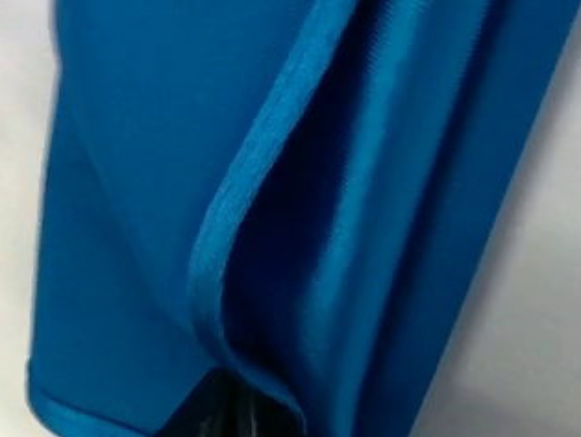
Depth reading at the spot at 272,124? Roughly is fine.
11 centimetres
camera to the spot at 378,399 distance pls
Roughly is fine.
13 centimetres
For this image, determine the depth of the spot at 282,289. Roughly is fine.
12 centimetres
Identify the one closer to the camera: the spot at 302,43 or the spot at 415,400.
the spot at 302,43
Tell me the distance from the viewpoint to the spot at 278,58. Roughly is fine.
11 centimetres
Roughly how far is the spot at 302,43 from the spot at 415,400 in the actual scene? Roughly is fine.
7 centimetres
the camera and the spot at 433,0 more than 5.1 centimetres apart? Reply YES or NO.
YES
